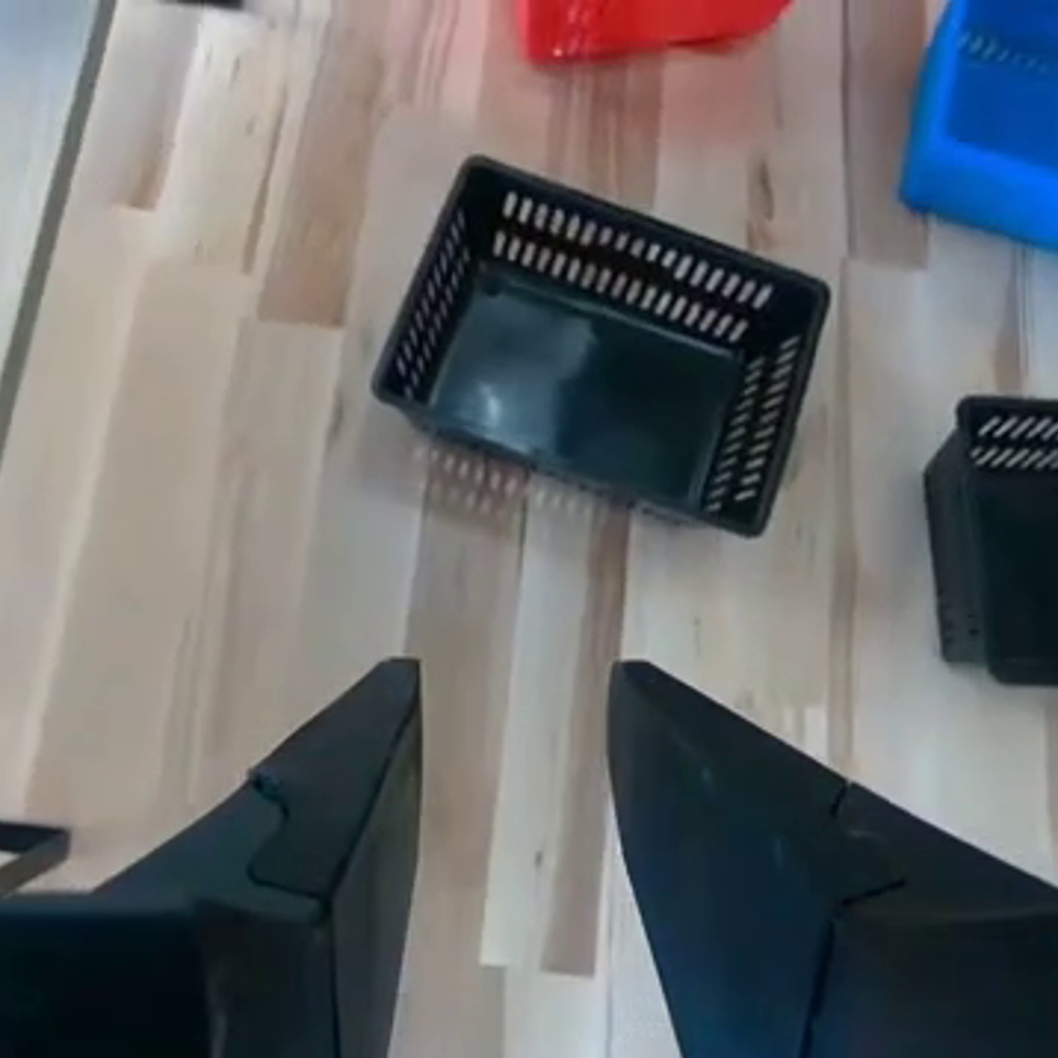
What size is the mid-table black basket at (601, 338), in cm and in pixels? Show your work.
Actual size ≈ 15.7 cm
Edges: (412, 280), (796, 418)
Size in pixels = √((796 − 412)² + (418 − 280)²) = 408 px
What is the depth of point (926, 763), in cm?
39.5
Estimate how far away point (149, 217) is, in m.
0.425
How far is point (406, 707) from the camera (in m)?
0.090
